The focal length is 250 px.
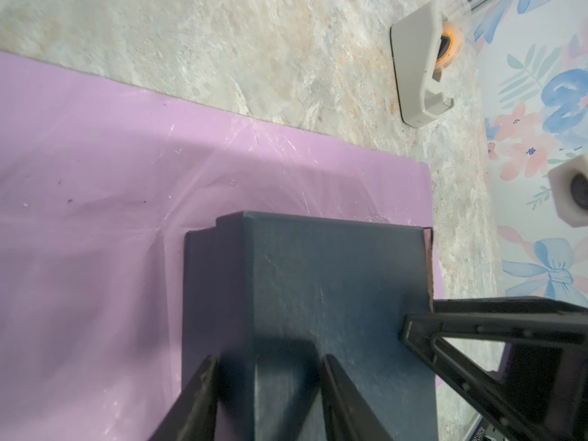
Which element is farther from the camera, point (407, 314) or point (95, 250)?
point (407, 314)

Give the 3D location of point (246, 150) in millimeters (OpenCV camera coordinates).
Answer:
(-34, -46, 173)

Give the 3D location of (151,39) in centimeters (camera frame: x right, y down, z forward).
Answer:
(-8.3, -9.8, 13.9)

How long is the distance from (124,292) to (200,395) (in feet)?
0.253

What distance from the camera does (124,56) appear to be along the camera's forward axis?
12.8cm

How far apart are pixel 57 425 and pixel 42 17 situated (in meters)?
0.173

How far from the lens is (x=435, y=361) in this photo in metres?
0.131

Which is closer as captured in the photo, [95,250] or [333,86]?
[95,250]

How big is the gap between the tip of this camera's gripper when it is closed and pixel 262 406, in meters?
0.018

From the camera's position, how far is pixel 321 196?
0.715 ft

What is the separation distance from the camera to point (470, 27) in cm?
55.6

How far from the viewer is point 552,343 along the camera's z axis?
0.109 meters

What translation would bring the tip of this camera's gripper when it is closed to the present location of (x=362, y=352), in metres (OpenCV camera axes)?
(0.039, 0.003, 0.021)

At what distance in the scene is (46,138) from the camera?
4.08 inches

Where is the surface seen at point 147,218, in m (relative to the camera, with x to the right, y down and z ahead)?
(-0.080, -0.001, 0.128)

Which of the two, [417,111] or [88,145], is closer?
[88,145]

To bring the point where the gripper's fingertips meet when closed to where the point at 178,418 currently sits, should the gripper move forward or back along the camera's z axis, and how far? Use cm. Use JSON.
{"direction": "back", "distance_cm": 3.1}

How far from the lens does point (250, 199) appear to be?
0.172 metres

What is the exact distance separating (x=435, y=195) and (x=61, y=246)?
1.343 ft

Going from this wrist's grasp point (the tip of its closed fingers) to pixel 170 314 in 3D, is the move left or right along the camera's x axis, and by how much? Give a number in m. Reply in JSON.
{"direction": "left", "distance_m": 0.059}

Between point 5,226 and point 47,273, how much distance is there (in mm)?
24

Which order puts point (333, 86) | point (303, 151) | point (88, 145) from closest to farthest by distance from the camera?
point (88, 145), point (303, 151), point (333, 86)

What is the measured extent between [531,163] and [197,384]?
731 millimetres

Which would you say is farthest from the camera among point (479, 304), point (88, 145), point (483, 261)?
point (483, 261)

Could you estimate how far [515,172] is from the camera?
58.0cm

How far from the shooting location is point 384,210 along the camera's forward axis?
28.3 cm

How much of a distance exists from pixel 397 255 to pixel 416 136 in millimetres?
265
